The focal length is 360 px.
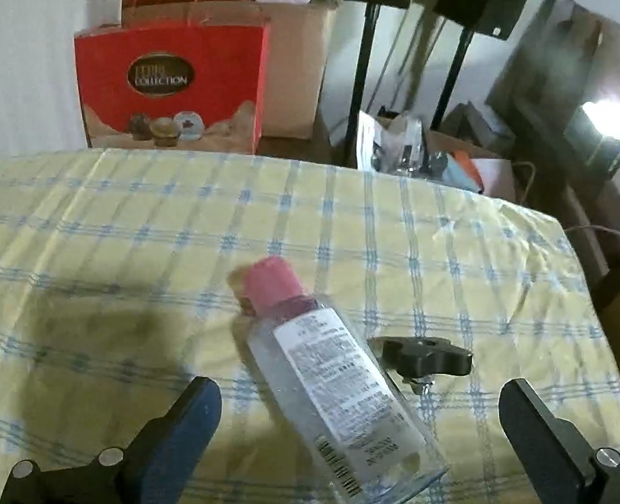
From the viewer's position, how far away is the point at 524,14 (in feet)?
2.303

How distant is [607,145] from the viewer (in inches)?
16.25

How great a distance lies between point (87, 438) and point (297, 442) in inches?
3.84

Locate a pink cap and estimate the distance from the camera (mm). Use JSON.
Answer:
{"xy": [273, 285], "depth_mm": 166}

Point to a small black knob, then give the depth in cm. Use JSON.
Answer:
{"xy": [423, 357], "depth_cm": 14.4}

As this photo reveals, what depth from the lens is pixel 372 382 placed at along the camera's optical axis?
127mm

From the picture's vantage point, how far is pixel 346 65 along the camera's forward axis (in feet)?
2.814

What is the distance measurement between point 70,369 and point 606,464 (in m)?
0.210

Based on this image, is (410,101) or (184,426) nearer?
(184,426)

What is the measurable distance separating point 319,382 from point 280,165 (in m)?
0.193

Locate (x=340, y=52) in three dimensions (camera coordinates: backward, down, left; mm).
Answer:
(-833, -522, -64)

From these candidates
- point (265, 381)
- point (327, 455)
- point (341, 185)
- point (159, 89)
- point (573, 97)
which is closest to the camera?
point (327, 455)

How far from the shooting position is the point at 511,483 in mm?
124

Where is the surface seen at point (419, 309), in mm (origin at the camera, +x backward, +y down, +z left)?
(-194, 32, -62)

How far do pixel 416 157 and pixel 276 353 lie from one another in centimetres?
51.0

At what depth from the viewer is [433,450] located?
111 mm

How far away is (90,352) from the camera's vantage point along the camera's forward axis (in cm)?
15.2

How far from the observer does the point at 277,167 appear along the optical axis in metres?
0.276

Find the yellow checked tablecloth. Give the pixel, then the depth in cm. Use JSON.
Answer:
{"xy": [72, 234], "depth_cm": 20.6}

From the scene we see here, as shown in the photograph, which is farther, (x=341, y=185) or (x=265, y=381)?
(x=341, y=185)
